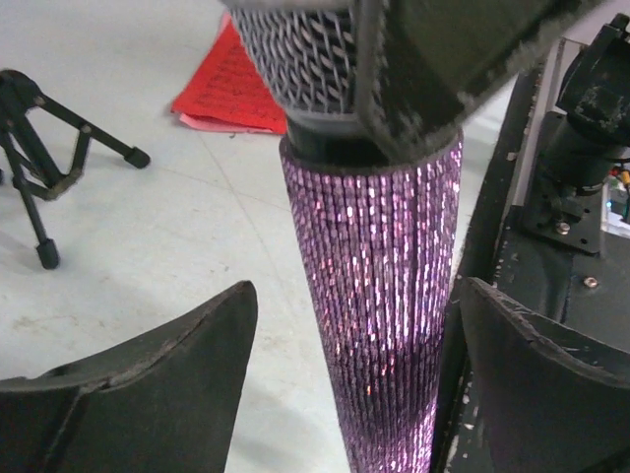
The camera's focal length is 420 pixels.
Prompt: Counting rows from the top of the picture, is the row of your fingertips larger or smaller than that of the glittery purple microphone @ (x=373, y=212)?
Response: Larger

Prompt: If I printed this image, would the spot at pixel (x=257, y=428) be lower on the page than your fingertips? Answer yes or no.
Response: Yes

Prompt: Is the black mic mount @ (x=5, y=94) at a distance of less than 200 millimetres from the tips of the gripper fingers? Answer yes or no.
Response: No

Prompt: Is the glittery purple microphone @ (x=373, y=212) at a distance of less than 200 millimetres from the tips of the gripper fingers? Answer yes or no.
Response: Yes

